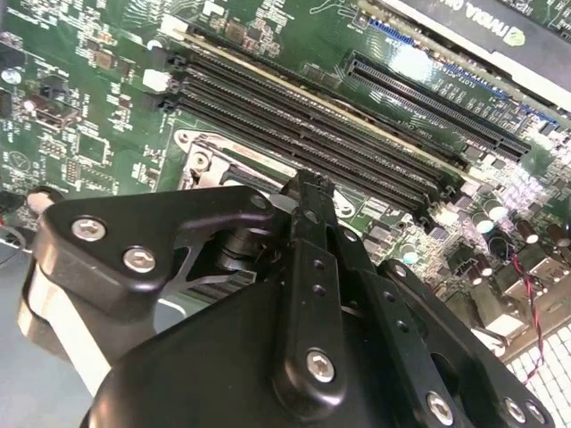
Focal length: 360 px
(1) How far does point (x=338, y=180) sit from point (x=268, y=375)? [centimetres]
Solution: It comes to 13.1 cm.
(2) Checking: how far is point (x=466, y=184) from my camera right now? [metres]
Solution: 0.167 m or so.
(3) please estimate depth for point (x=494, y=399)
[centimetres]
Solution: That's 7.7 cm.
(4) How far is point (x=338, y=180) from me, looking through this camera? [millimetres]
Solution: 183 mm.
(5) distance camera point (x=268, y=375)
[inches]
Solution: 2.5 in.
